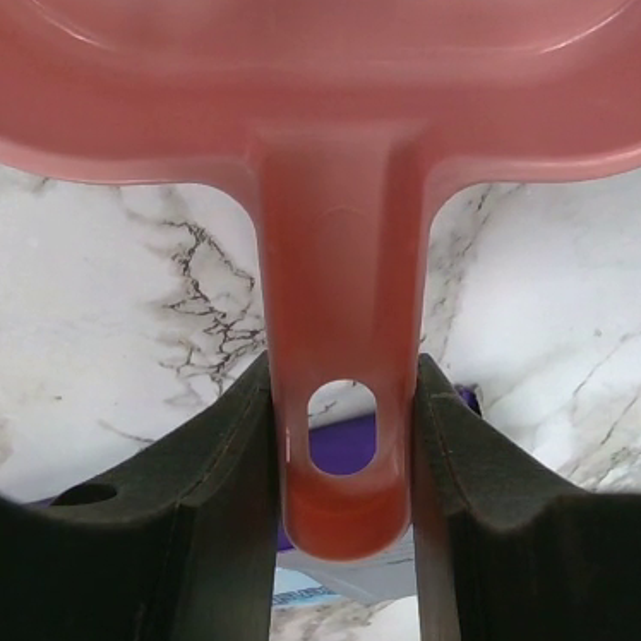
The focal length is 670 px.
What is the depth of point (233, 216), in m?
0.15
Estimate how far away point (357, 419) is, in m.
0.21
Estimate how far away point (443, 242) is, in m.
0.16
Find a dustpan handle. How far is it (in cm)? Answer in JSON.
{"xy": [341, 223], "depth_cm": 10.3}
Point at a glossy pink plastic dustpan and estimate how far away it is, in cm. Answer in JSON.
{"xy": [563, 23], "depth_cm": 11.7}
